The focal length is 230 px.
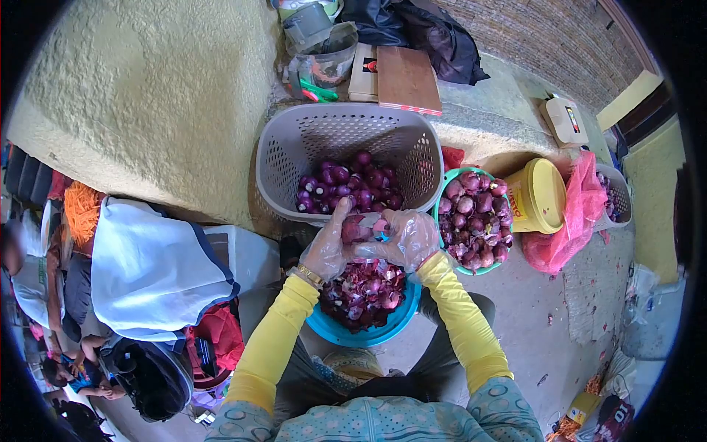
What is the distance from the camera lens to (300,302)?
34.8 cm

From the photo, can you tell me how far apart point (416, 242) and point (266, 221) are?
1.731 feet

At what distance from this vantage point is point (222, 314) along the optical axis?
431 mm

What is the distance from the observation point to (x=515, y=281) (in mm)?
835

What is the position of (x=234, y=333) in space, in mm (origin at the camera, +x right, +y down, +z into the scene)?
(-241, 243, 412)

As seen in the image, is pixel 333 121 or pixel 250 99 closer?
pixel 250 99

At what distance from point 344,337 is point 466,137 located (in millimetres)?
772

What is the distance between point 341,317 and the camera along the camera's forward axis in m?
0.745

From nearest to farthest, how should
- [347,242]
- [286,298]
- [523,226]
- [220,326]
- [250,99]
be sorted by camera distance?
[286,298]
[347,242]
[220,326]
[250,99]
[523,226]

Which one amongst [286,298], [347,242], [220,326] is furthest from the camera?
[220,326]

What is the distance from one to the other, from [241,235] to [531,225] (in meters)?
0.973

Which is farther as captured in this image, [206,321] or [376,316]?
[376,316]

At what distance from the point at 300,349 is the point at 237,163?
0.437m

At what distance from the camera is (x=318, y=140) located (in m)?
0.712

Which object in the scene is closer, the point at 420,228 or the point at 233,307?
the point at 420,228

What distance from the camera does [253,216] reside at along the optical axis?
0.630 meters

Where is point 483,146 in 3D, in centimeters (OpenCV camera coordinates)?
(49.2, -26.9, 67.0)

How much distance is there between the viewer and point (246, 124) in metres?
0.505

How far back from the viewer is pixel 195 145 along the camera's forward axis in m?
0.322

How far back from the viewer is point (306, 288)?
1.150ft

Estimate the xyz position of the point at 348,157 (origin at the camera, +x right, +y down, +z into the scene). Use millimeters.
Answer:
(11, -234, 815)

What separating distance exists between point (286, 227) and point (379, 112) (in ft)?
1.908

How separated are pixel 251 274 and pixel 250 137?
0.367 metres
